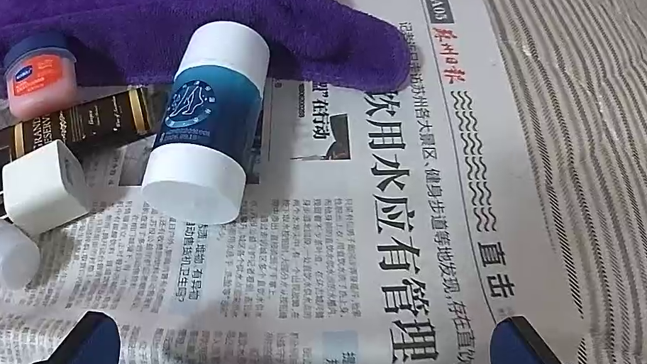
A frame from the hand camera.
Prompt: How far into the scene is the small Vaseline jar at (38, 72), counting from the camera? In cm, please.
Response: Looks like 16.0 centimetres.

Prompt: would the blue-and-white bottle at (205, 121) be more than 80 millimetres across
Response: no

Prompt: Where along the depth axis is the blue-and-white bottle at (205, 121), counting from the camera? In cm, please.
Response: It's roughly 14.4 centimetres from the lens.

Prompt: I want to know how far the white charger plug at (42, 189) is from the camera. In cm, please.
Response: It's about 14.3 centimetres away.

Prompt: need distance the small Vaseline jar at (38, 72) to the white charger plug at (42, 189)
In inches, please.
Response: Approximately 2.3 inches.

